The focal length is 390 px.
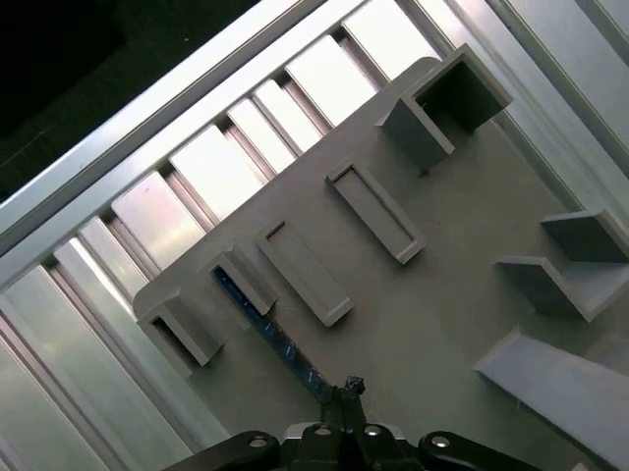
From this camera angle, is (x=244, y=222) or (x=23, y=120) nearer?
(x=244, y=222)

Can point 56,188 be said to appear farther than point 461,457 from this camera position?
Yes

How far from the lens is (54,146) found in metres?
0.988

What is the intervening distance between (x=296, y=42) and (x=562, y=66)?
0.480ft

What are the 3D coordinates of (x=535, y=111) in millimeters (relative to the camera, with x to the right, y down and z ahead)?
(121, -71, 210)

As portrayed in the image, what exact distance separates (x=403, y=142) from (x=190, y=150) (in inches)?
4.37

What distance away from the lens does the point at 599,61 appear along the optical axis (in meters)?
0.212

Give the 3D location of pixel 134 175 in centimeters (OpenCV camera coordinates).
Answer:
(-9.5, -3.5, 20.6)

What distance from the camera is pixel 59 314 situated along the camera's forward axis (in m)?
0.205

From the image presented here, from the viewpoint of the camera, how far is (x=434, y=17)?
0.690 feet

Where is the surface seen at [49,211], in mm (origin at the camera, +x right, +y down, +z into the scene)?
(-140, -16, 205)

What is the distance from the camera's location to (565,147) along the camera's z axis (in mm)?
211

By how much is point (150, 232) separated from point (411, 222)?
5.31 inches

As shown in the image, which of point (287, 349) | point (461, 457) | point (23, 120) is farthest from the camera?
point (23, 120)

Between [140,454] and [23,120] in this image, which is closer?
[140,454]

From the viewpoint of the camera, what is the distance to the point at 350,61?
0.686ft

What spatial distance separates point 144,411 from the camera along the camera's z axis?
0.205 m

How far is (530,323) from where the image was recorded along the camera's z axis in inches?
7.96

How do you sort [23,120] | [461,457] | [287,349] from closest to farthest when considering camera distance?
[461,457] < [287,349] < [23,120]

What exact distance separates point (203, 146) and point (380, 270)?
114mm

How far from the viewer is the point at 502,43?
21.1 centimetres

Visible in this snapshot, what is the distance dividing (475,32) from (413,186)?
0.094 meters

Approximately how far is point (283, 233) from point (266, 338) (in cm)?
5.1
